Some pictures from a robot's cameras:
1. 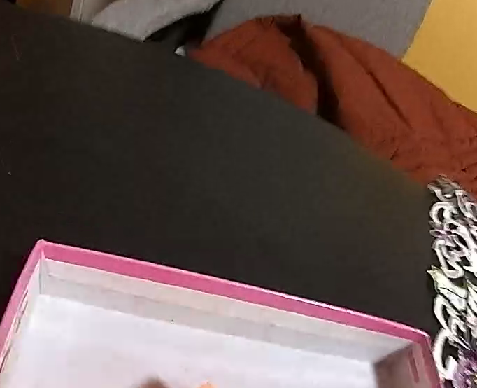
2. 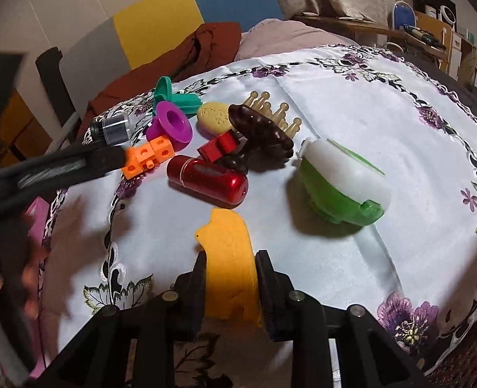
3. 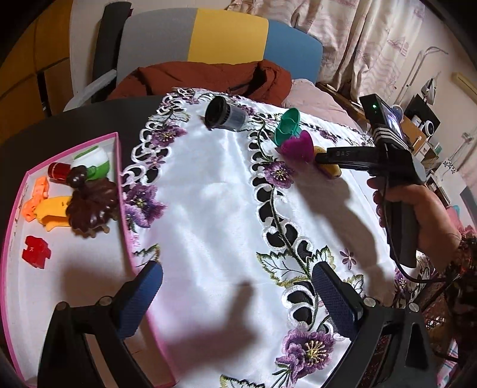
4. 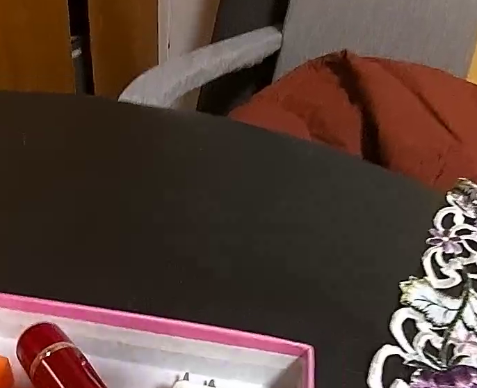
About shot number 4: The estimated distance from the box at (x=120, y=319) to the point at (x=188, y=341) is 3.2cm.
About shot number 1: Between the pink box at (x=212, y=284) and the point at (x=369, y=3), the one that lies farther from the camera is the point at (x=369, y=3).
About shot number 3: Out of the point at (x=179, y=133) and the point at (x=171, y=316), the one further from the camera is the point at (x=179, y=133).
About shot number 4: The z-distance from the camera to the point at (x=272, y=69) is 92.3cm.
